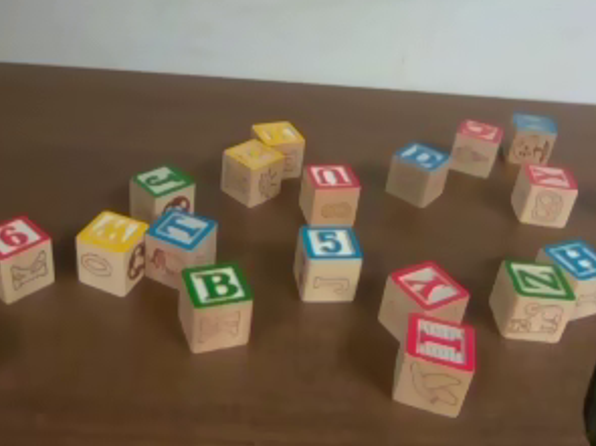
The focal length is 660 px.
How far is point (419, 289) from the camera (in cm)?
33.0
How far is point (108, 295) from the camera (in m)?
0.358
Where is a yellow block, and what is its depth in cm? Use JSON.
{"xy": [116, 233], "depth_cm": 35.6}
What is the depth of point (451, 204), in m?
0.454
